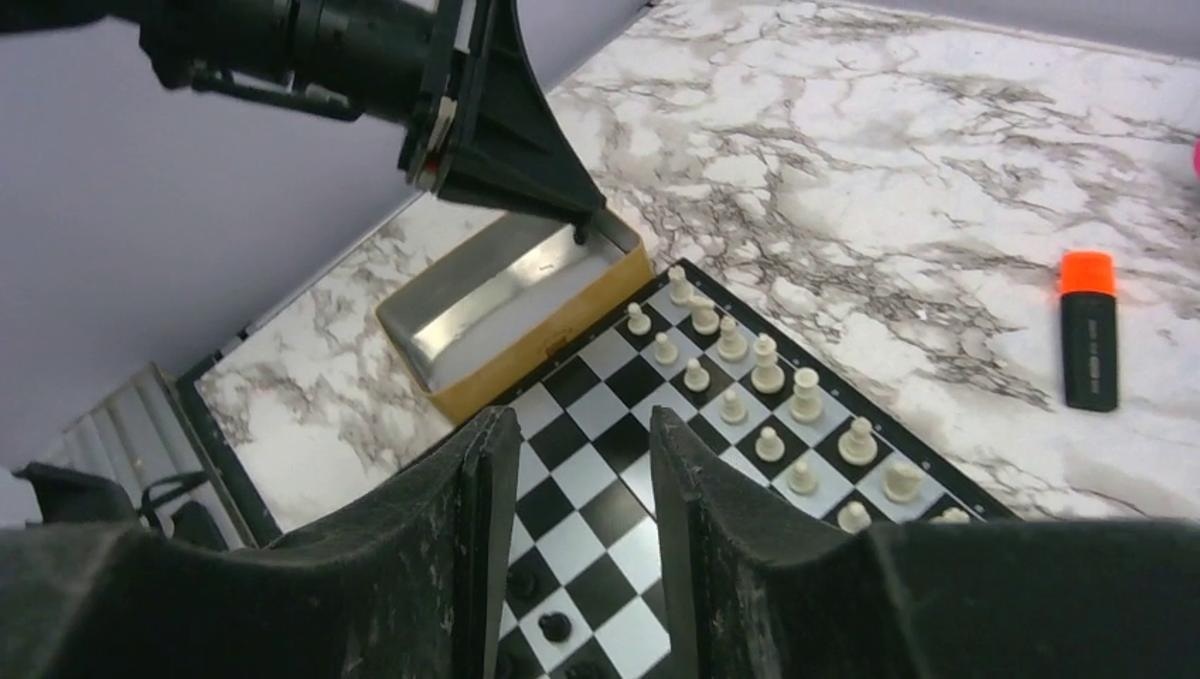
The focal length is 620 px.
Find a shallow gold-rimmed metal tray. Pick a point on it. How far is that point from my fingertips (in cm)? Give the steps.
Where the fingertips would meet: pixel (581, 421), depth: about 14.9 cm
Shallow gold-rimmed metal tray: pixel (495, 369), depth: about 41.8 cm
Ahead = object depth - fingertip depth = 41.8 - 14.9 = 26.9 cm
Right of the fingertips: about -6.8 cm
Down from the fingertips: about -0.1 cm
Distance = sqrt(ahead^2 + right^2 + down^2) = sqrt(26.9^2 + (-6.8)^2 + (-0.1)^2) = 27.7 cm
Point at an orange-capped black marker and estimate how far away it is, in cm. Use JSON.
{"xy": [1090, 340], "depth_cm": 34.7}
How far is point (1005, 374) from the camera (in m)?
0.363
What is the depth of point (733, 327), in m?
0.379
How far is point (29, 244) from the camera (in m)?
0.480
